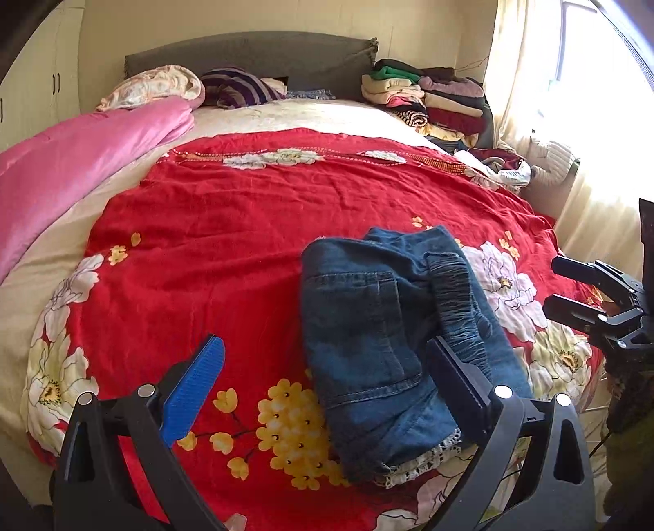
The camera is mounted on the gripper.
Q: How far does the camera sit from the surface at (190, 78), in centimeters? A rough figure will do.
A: It's roughly 90 centimeters from the lens.
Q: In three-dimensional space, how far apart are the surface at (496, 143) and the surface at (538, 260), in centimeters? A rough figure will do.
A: It's about 165 centimeters.
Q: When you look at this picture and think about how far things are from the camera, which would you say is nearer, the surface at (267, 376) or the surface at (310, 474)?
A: That's the surface at (310, 474).
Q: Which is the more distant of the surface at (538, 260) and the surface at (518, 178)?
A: The surface at (518, 178) sits farther back.
